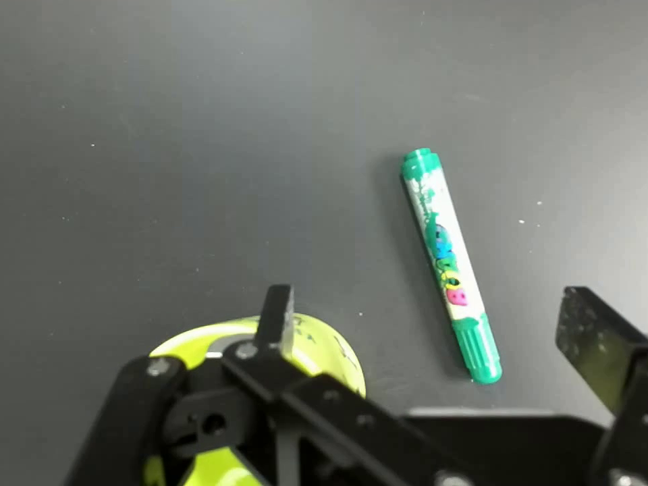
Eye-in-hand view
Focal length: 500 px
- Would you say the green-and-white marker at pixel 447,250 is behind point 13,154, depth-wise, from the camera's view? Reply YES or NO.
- NO
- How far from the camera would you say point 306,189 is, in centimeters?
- The camera is 27.0 centimeters from point 306,189.
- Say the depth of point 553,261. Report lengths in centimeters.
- 24.8 centimeters or so.
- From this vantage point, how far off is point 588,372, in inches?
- 5.5 inches, roughly.
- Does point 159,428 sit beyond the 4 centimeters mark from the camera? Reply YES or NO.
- YES
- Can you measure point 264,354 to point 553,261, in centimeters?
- roughly 18.7 centimeters
